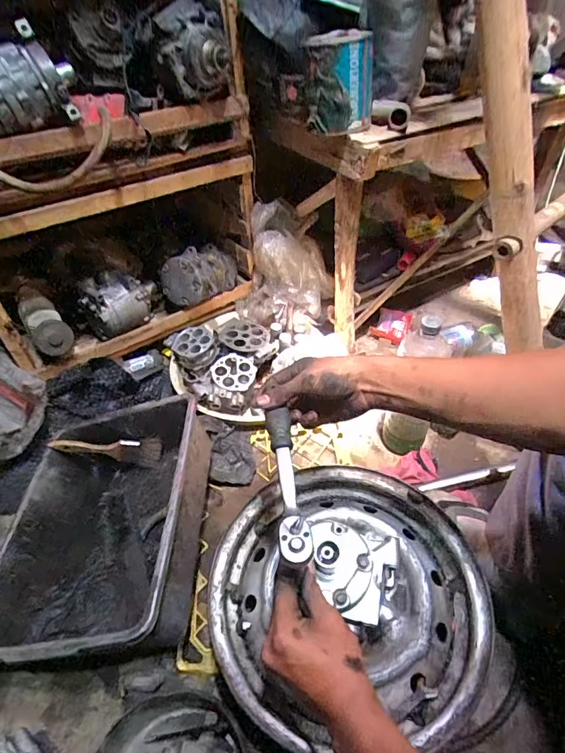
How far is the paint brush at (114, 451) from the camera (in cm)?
81.1
